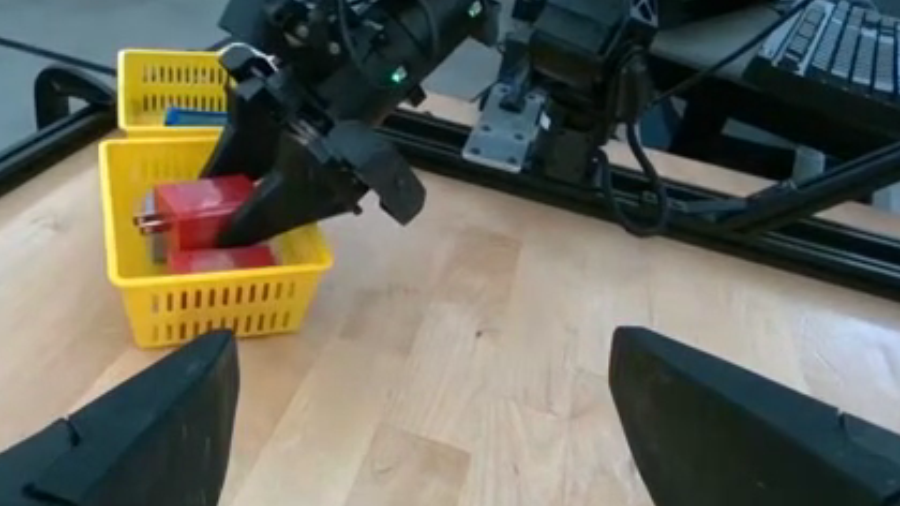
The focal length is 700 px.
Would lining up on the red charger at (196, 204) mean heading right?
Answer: No
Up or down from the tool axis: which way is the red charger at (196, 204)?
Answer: Down
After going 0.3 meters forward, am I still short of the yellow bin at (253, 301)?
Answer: No
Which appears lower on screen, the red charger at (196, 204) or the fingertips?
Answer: The fingertips
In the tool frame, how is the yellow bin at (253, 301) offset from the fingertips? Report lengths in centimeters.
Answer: Left 6.5 centimeters, then down 10.4 centimeters, then forward 23.3 centimeters
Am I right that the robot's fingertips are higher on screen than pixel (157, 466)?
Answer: Yes
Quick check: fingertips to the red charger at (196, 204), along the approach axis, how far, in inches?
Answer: 10.6 inches
